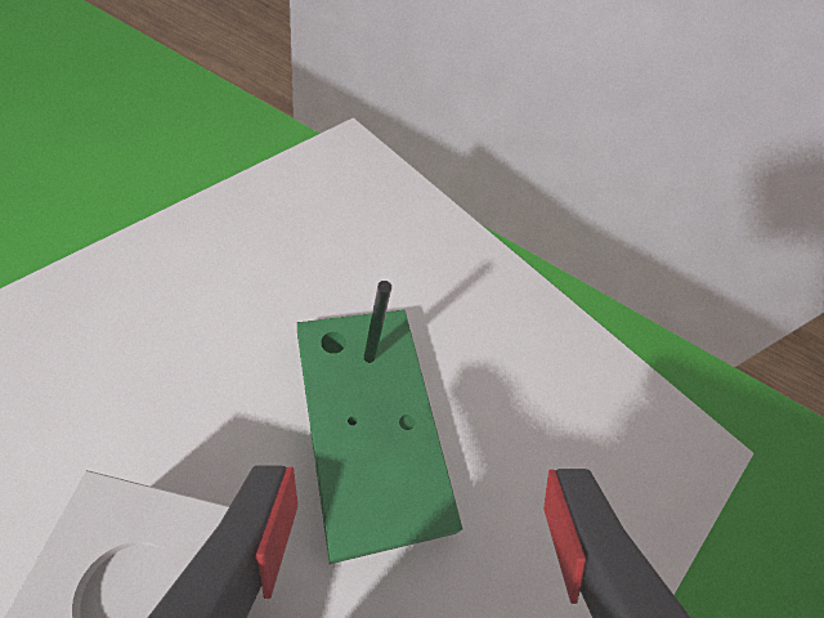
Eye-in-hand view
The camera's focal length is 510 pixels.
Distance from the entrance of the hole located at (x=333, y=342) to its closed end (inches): 0.4
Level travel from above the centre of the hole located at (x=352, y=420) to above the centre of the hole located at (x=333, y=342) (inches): 1.6
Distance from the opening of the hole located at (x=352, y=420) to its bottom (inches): 0.2
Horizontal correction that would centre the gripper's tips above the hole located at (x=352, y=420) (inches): 2.0
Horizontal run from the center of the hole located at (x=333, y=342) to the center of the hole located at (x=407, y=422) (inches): 2.1
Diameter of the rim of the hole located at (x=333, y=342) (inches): 0.5
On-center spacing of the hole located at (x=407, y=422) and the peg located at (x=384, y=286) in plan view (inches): 1.4
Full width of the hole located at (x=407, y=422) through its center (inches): 0.3
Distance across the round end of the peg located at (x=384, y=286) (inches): 0.2
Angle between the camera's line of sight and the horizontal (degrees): 57
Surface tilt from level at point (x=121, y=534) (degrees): 0
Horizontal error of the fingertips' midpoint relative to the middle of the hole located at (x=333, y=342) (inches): 3.6
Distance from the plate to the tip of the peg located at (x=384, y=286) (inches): 2.4
